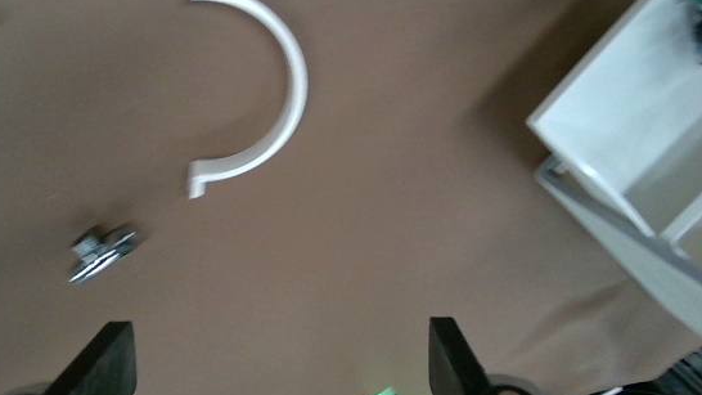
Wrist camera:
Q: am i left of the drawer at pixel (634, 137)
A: yes
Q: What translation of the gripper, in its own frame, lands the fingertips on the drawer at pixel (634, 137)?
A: right 12.0 inches; up 1.6 inches; forward 11.8 inches
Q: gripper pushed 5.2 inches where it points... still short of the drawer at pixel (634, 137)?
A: yes
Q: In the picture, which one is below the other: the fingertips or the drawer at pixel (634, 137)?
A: the fingertips
